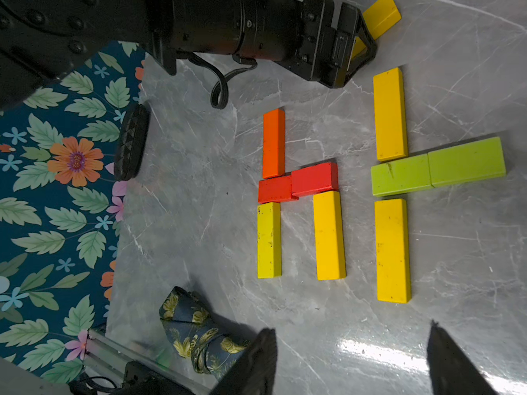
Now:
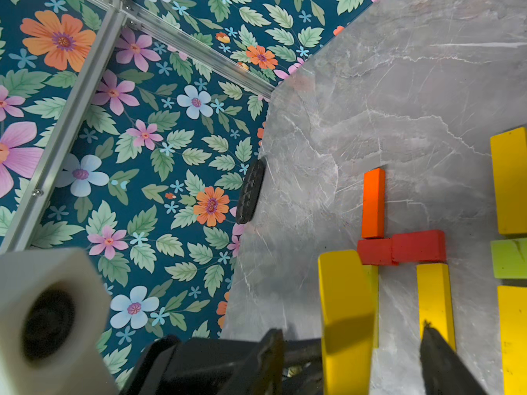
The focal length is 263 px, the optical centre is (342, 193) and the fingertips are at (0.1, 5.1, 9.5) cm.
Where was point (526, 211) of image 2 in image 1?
[396, 139]
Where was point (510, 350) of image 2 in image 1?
[382, 249]
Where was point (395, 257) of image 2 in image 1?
[294, 192]
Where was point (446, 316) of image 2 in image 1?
[337, 234]
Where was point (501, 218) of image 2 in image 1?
[378, 147]
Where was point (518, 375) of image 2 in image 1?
[386, 266]
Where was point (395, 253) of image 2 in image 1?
[294, 188]
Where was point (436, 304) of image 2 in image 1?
[329, 226]
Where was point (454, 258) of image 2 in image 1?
[345, 186]
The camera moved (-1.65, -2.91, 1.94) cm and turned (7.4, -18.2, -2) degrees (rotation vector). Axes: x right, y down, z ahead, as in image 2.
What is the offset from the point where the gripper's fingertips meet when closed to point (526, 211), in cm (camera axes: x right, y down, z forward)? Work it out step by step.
Same point in image 1: (396, 139)
Lens distortion: small, but non-square pixels can throw off triangulation
Depth ≈ 21.8 cm
Right of the camera = (x - centre x) · depth / focal length = (526 - 342) · 21.8 / 263 = 15.3 cm
Down from the camera = (y - centre y) · depth / focal length = (211 - 193) · 21.8 / 263 = 1.5 cm
Offset = (right, down, depth) - fingertips = (15.3, 1.5, 21.8) - (0.1, 5.1, 9.5) = (15.2, -3.6, 12.3) cm
If I closed now, would that point be between the fingertips? no
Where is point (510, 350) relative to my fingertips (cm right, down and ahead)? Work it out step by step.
Same point in image 1: (382, 249)
Lens distortion: small, but non-square pixels can throw off triangulation
Depth ≈ 20.4 cm
Right of the camera ≈ 13.0 cm
Down from the camera ≈ 11.4 cm
Offset = (right, down, depth) - fingertips = (13.0, 11.4, 20.4) - (0.1, 5.1, 9.5) = (12.9, 6.3, 10.9) cm
If I closed now, would that point be between the fingertips? no
